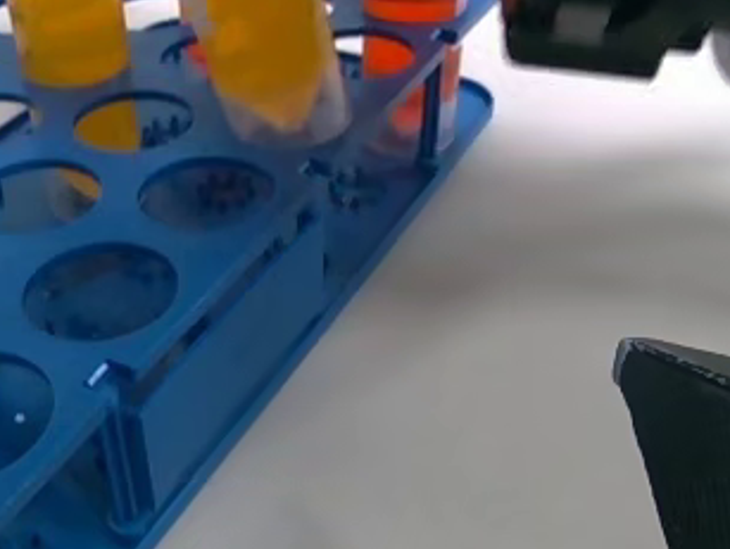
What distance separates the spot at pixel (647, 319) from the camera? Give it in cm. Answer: Roughly 22.9 centimeters from the viewpoint.
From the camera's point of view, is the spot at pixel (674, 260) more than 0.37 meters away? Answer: No.
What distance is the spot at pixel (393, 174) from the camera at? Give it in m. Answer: It's 0.265 meters away.
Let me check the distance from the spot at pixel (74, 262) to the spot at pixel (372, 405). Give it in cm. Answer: Estimated: 7.0 centimeters.
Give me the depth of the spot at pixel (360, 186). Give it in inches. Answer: 10.3 inches.
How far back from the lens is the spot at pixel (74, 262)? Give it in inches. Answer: About 7.0 inches.
